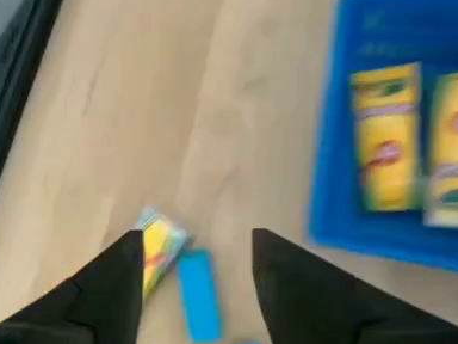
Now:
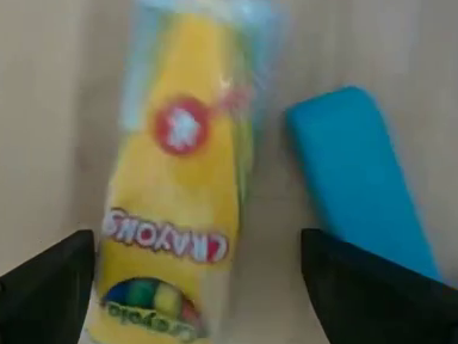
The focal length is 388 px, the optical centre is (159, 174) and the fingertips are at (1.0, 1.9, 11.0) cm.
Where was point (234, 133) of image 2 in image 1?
[152, 270]
